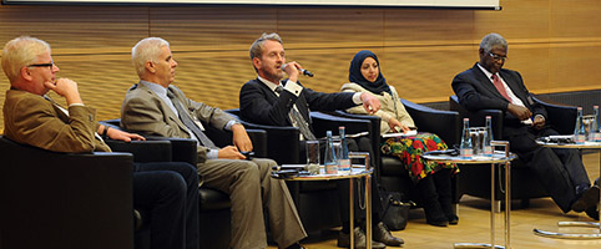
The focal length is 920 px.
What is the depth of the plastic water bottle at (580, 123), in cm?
583.0
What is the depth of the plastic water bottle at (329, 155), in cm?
444.5
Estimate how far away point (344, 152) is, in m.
4.500
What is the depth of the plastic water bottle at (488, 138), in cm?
514.8
